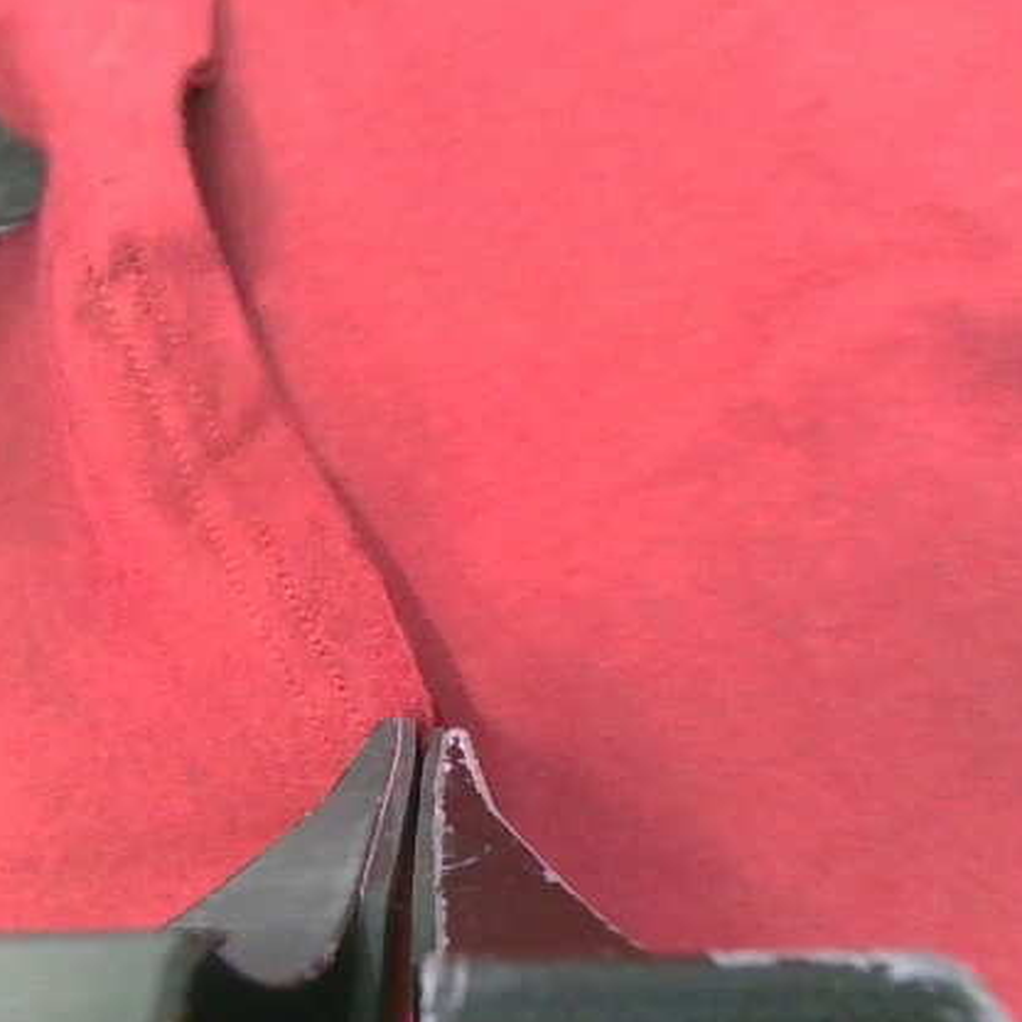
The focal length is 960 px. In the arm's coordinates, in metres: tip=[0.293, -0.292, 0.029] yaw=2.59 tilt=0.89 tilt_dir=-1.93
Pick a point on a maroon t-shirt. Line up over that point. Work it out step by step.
Maroon t-shirt: pixel (782, 433)
Spot straight below the gripper: (450, 732)
Error right in the picture ≈ 0.055 m
Error up in the picture ≈ 0.050 m
Picture right, in the arm's axes = (cos(yaw), sin(yaw)) = (cos(2.59), sin(2.59)) = (-0.852, 0.524)
Picture up, in the arm's axes = (-sin(yaw), cos(yaw)) = (-0.524, -0.852)
Move = error right · picture right + error up · picture up = 0.055 · (-0.852, 0.524) + 0.050 · (-0.524, -0.852) = (-0.073, -0.014) m
Goal = tip + move = (0.293, -0.292) + (-0.073, -0.014) = (0.220, -0.306) m
Length of the move = √((-0.073)² + (-0.014)²) = 0.074 m
Lined up already (within 0.02 m)? 0.074 ≥ 0.02, so no
